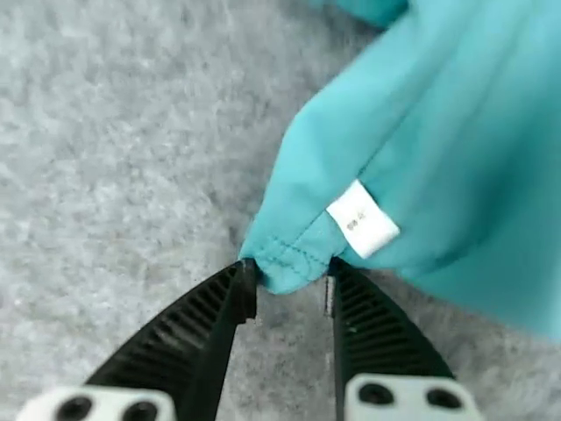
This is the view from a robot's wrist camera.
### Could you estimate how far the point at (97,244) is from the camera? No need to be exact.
Estimated at 4 inches.

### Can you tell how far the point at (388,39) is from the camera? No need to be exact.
About 4 inches.

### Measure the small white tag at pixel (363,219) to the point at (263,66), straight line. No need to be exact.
Close to 2 inches.

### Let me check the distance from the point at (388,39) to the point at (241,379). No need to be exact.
I get 4 inches.

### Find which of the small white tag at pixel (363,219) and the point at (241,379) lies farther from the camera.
The point at (241,379) is farther.

